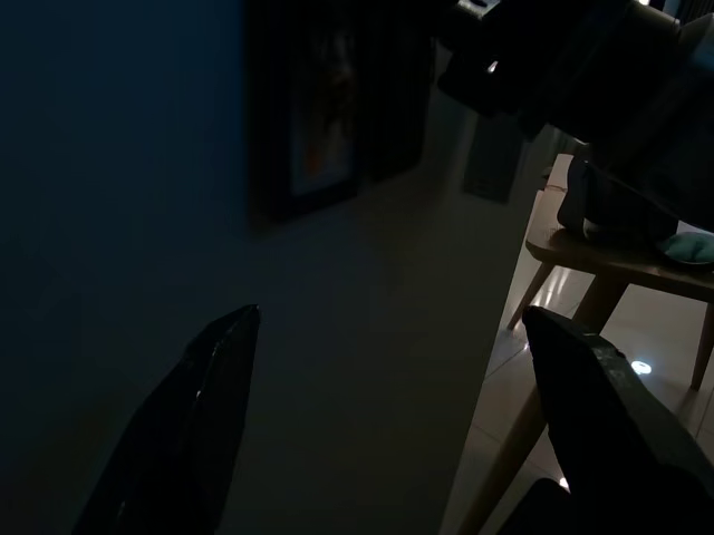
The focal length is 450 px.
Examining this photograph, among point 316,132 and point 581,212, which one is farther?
point 581,212

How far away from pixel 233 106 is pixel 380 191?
0.377 ft

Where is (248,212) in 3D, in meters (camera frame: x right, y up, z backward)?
(-0.046, 0.023, -0.189)

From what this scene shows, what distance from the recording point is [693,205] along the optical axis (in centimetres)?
15.3

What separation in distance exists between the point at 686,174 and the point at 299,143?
5.67 inches

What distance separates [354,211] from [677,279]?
1.766 ft

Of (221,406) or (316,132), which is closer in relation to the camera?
(221,406)

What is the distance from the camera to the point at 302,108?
18.6 cm

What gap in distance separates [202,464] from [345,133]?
0.562ft

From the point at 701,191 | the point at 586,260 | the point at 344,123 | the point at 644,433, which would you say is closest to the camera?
the point at 644,433

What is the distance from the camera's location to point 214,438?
3.05 inches

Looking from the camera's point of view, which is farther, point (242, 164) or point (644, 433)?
point (242, 164)

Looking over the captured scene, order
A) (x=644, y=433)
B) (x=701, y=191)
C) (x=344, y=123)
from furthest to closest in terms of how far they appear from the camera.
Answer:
(x=344, y=123) → (x=701, y=191) → (x=644, y=433)

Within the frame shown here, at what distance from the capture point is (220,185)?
6.84 inches

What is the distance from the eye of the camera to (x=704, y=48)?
134 mm

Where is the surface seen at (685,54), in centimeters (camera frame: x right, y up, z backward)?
(10.2, 6.6, -13.6)

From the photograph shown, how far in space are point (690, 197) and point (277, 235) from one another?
0.162 metres

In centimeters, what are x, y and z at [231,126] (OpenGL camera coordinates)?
(-4.7, 5.3, -16.7)

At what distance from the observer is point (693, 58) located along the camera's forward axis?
5.31 inches

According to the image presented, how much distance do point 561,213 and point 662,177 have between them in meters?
0.586

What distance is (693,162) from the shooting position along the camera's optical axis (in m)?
0.146

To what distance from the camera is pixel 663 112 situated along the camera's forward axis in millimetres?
145

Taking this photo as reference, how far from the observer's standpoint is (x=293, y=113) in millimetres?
183
